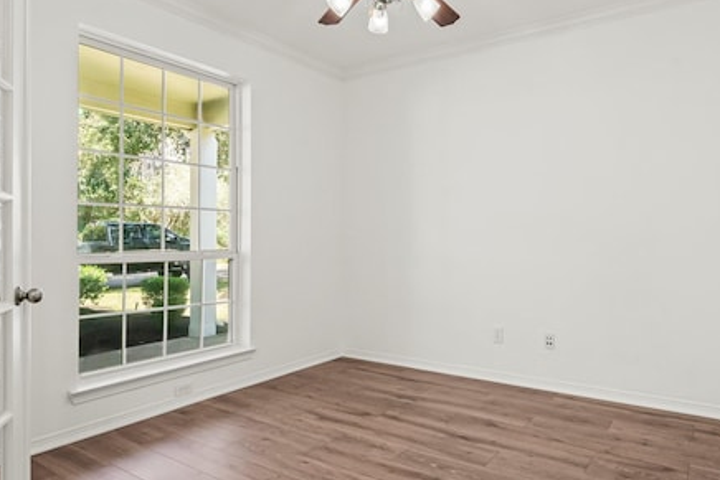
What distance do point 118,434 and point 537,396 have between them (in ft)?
8.76

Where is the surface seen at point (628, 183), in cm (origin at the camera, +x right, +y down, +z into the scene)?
(183, -38, 315)

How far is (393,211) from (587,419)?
2.30 metres

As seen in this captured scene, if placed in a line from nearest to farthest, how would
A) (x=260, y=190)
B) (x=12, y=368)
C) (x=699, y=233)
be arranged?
(x=12, y=368) < (x=699, y=233) < (x=260, y=190)

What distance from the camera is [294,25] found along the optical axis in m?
3.73

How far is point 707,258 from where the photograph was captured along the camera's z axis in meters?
2.84

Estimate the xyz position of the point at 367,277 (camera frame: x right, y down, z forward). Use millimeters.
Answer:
(90, 353, 4576)

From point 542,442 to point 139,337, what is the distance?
8.72 feet

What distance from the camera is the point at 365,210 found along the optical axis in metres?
4.59

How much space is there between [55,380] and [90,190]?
43.9 inches

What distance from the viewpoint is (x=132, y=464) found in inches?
103

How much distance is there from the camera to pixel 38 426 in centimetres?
282

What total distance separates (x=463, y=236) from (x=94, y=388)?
2695 millimetres

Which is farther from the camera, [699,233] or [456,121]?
[456,121]

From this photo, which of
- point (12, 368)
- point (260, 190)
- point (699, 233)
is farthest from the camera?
point (260, 190)

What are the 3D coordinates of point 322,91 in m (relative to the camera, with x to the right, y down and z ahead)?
(-0.32, -1.36, 4.53)

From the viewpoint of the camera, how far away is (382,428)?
293 cm

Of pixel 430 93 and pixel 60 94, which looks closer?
pixel 60 94

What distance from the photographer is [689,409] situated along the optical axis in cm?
289

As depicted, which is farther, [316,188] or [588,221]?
[316,188]

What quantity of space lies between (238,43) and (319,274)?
6.58ft

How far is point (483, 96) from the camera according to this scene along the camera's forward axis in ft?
12.6

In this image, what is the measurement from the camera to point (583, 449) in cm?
249
